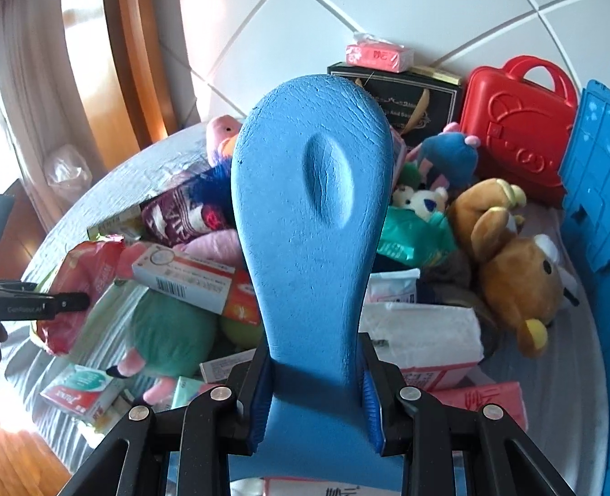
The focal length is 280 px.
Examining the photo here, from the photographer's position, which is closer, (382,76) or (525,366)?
(525,366)

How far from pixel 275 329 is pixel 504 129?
54.4 centimetres

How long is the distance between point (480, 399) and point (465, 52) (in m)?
0.696

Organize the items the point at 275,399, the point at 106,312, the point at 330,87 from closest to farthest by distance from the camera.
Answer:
the point at 330,87 → the point at 275,399 → the point at 106,312

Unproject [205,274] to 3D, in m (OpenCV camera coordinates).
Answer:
(-0.090, 0.023, 0.242)

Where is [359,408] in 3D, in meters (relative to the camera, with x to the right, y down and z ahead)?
(0.020, 0.060, 0.092)

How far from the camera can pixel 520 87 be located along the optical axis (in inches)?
12.99

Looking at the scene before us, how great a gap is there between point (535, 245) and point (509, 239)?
0.032m

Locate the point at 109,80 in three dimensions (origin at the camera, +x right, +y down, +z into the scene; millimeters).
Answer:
(-654, -572, 641)

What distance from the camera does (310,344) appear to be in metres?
0.092

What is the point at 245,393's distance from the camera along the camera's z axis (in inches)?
3.03

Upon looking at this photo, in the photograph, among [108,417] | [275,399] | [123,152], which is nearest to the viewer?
[275,399]

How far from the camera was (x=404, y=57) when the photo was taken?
1.411 feet

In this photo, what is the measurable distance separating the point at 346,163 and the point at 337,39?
2.274ft

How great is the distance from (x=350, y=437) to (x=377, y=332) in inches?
3.28

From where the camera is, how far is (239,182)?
86mm

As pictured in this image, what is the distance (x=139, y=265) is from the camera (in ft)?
0.764

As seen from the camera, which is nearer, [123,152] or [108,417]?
[108,417]

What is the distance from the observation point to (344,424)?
93 mm

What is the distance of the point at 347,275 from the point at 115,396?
29.3 cm

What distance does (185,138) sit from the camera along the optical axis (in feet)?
2.402

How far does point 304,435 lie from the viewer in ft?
0.319

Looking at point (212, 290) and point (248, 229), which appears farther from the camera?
point (212, 290)
